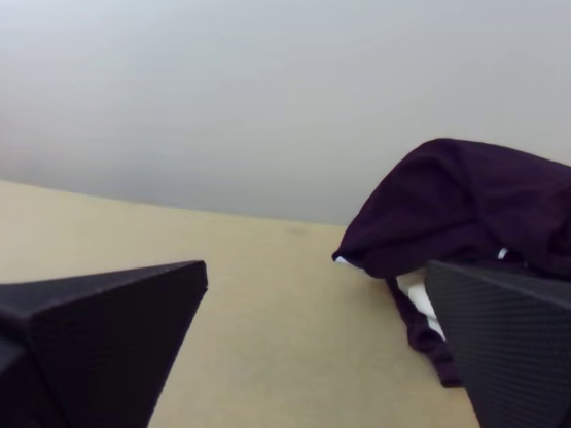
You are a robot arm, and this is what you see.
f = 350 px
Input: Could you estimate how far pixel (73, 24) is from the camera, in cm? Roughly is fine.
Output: 64 cm
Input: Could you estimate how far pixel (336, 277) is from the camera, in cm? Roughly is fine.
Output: 40 cm
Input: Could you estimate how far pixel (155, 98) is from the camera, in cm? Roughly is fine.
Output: 67 cm
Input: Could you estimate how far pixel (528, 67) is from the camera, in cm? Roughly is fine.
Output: 53 cm
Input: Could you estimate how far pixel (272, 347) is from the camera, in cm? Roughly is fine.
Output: 29 cm
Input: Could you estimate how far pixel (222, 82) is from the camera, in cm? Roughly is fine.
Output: 64 cm
